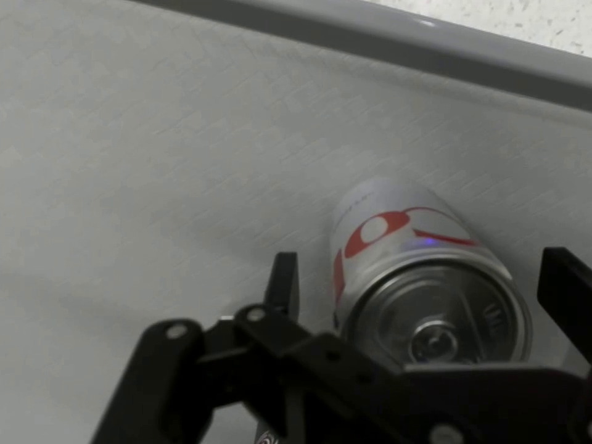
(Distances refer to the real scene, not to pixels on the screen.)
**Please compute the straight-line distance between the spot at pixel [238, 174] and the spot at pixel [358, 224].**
3.1 inches

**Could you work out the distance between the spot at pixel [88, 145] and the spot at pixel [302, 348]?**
6.7 inches

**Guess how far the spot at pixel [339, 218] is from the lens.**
7.7 inches

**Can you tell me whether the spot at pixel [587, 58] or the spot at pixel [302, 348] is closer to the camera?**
the spot at pixel [302, 348]

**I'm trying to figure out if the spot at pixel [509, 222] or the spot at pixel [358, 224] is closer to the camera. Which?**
the spot at pixel [358, 224]

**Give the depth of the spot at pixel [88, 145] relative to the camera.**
8.6 inches

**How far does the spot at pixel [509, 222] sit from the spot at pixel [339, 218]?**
3.6 inches

